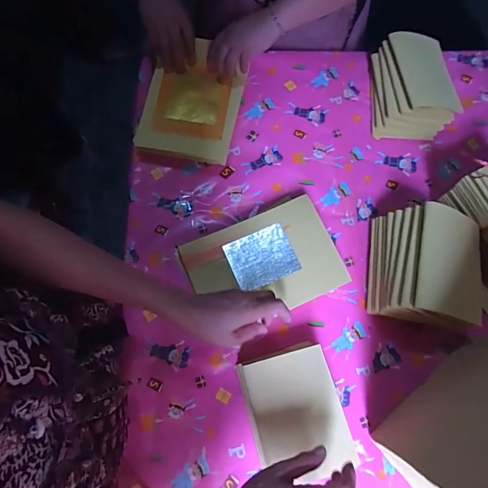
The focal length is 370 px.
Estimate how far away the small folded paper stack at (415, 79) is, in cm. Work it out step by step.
Endpoints: (417, 33), (418, 140)
Physical size ≈ 19.4 cm
Size in the image = √((418 − 417)² + (140 − 33)²) = 107 px
Distance from the camera = focal length × physical size ÷ size in the image = 370 × 19.4 ÷ 107 = 67.1 cm
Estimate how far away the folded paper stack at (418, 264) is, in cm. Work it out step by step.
Endpoints: (429, 201), (429, 324)
Physical size ≈ 18.7 cm
Size in the image = 324 − 201 = 123 px
Distance from the camera = focal length × physical size ÷ size in the image = 370 × 18.7 ÷ 123 = 56.3 cm
